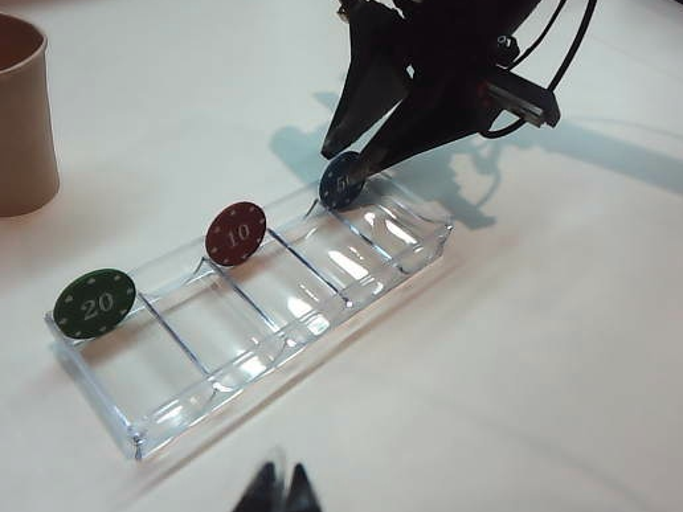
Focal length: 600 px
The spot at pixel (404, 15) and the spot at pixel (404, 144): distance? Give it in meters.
0.072 meters.

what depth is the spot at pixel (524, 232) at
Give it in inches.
15.0 inches.

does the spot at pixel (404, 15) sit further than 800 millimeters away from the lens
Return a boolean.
False

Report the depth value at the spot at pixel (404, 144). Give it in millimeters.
348 millimeters.

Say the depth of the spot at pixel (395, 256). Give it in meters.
0.352 meters.

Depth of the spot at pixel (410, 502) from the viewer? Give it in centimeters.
25.4 centimeters.

